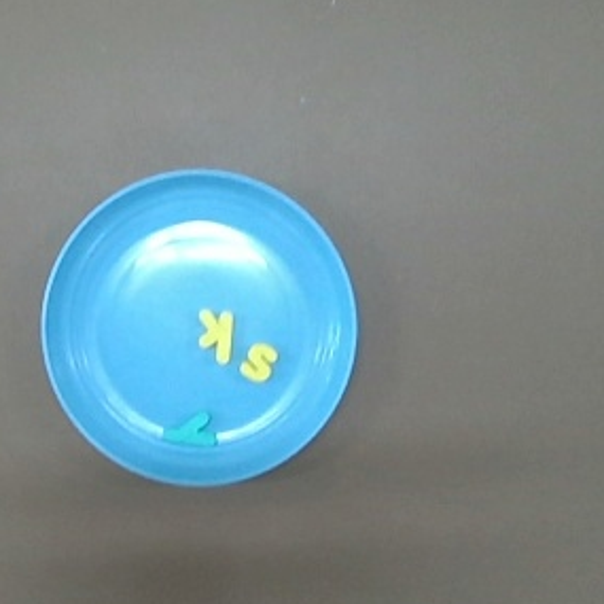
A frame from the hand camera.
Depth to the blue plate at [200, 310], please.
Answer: The blue plate at [200, 310] sits about 0.529 m away.
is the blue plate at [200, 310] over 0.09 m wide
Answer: yes
